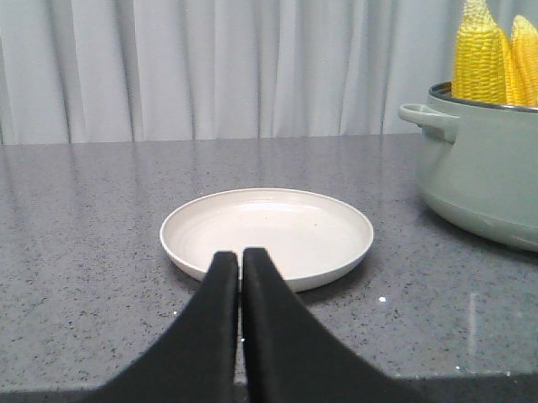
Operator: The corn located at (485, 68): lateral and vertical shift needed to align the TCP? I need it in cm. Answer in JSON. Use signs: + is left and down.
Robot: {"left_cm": -23.6, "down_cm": -0.2}
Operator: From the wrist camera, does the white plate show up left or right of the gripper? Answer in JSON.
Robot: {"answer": "right"}
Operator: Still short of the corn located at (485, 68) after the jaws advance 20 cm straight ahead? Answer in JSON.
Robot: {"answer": true}
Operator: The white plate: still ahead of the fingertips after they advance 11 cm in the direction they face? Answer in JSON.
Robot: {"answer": true}
